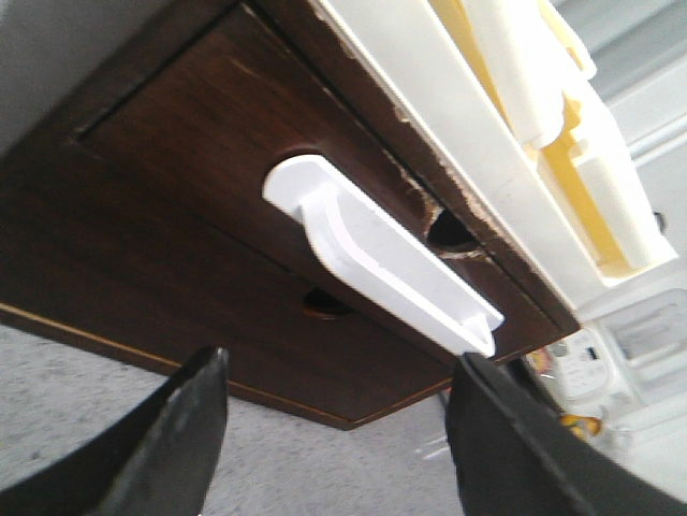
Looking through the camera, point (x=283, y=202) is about 0.22m away.
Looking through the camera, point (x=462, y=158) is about 0.23m away.
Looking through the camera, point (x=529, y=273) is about 0.30m away.
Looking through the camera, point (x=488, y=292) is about 0.31m away.
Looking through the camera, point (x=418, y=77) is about 0.20m away.
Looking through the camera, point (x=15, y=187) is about 0.20m away.
